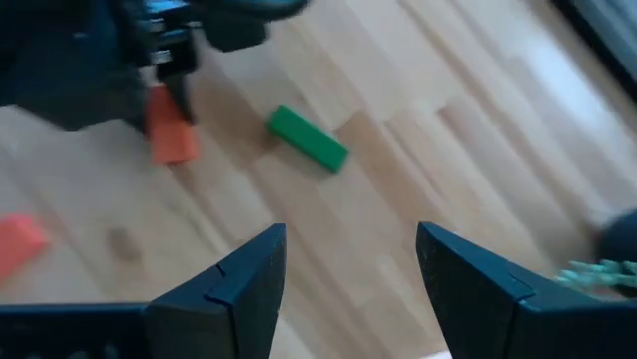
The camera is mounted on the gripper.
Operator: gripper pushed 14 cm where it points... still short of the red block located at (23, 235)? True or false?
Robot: False
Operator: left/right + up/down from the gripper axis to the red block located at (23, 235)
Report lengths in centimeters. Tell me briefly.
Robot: You'd go 23.7 cm left and 6.8 cm down.
